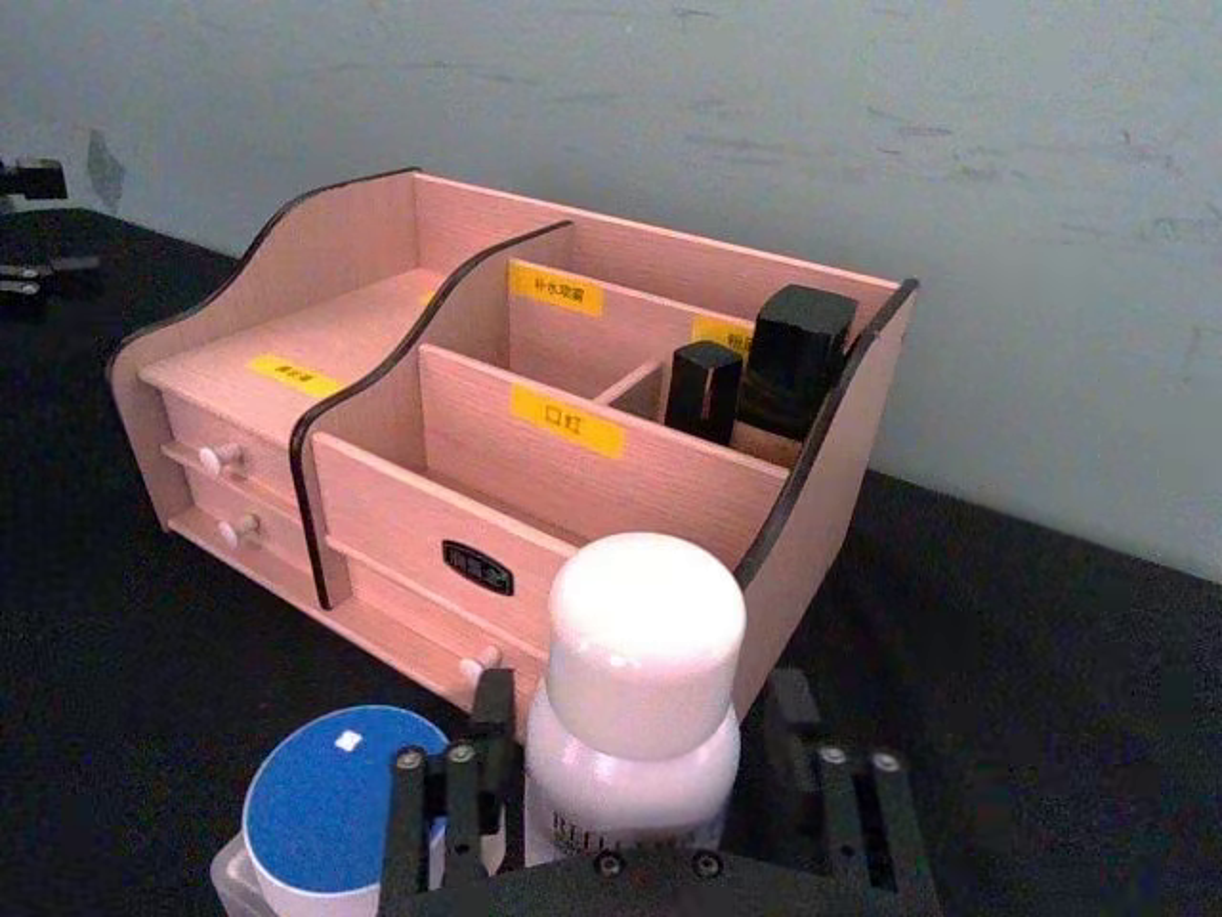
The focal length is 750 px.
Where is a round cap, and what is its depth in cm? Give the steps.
Location: (646, 610)
Edges: (640, 759), (650, 534)
Size in pixels = √((650 - 640)² + (759 - 534)²) = 225 px
Physical size ≈ 4.0 cm
Depth = focal length × physical size / size in pixels = 750 × 4.0 / 225 = 13.3 cm
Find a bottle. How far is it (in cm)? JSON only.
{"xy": [634, 725], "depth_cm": 12.7}
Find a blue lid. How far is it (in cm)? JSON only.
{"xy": [316, 810], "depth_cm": 18.8}
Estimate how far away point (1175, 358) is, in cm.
34.7
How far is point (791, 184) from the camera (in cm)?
40.2
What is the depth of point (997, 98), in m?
0.338
